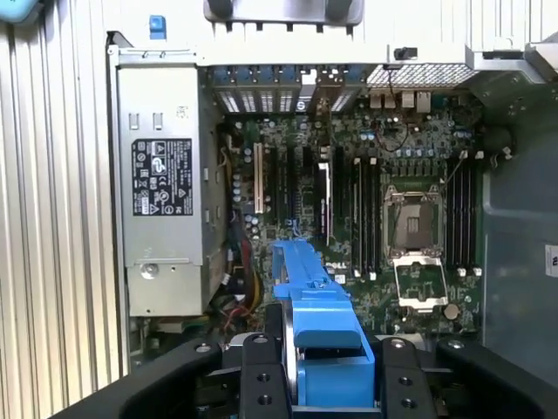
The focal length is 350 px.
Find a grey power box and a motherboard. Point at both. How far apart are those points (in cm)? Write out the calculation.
Grey power box: at (169, 182), depth ≈ 29.0 cm
Motherboard: at (377, 185), depth ≈ 43.7 cm
Gap across the image ≈ 21.6 cm
Depth gap = 43.7 − 29.0 = 14.7 cm
Straight-line distance = √(gap across the image² + depth gap²) = √(21.6² + 14.7²) = 26.1 cm
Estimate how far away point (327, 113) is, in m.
0.387
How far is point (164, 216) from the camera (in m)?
0.291
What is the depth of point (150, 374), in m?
0.093
